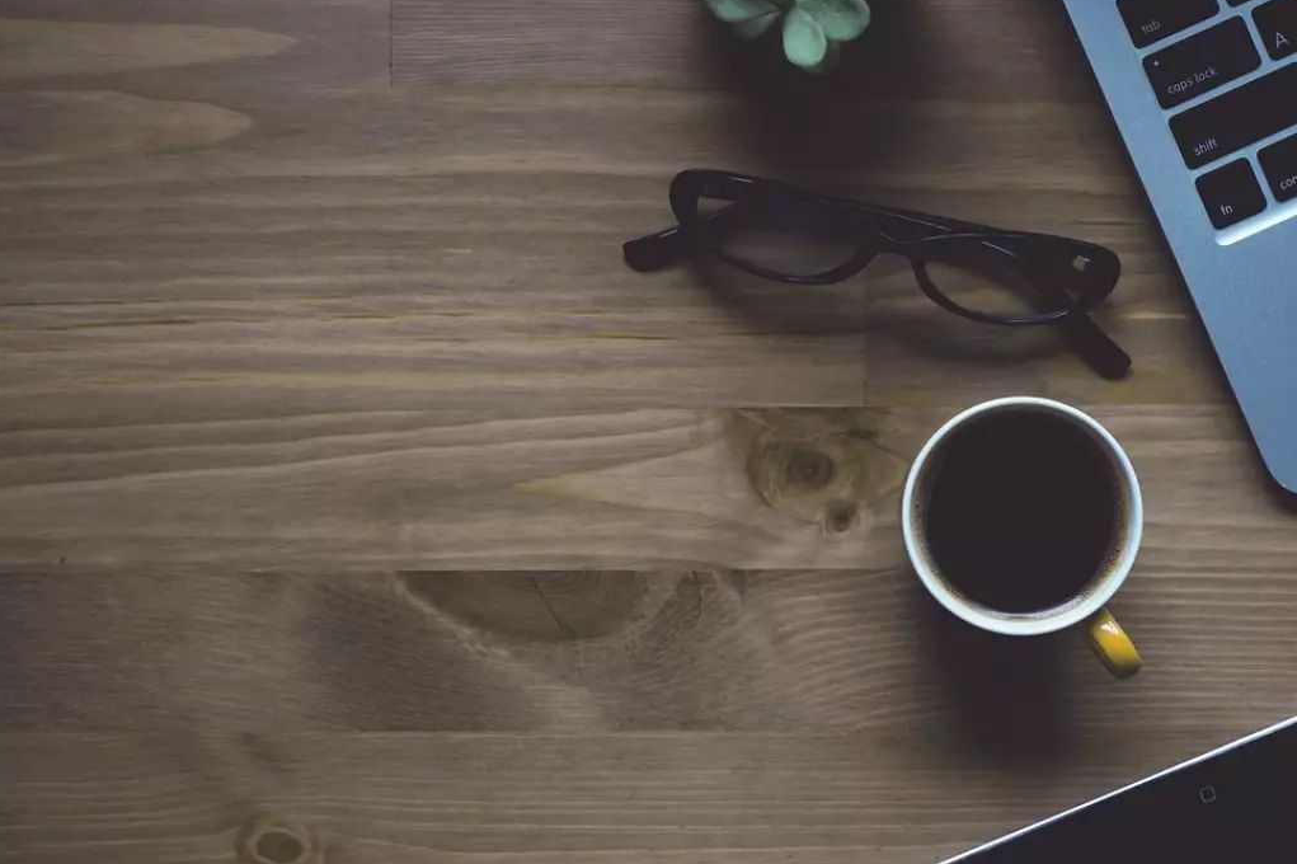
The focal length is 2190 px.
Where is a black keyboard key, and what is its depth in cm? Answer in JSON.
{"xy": [1201, 62], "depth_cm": 59.1}
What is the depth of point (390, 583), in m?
0.614
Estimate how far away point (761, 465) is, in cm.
61.1
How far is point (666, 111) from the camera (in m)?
0.611
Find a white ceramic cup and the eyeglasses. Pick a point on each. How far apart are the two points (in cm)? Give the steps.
White ceramic cup: at (1084, 597), depth ≈ 58.5 cm
Eyeglasses: at (877, 230), depth ≈ 60.1 cm
Offset across the image ≈ 11.2 cm
Depth offset = 60.1 − 58.5 = 1.6 cm
Straight-line distance = √(offset across the image² + depth offset²) = √(11.2² + 1.6²) = 11.3 cm
